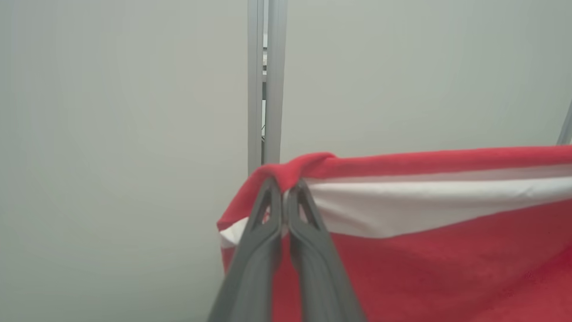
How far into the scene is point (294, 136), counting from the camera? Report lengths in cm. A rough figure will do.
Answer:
Depth: 50 centimetres.
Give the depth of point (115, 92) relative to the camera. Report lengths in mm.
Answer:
Estimated at 388 millimetres.
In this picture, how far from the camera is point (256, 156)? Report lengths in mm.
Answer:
490 millimetres.
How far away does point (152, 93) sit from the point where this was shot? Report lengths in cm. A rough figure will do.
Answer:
Approximately 40 centimetres.
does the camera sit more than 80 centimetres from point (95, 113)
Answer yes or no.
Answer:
No.
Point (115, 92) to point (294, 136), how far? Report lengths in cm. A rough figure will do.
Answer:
Straight line: 27 centimetres.
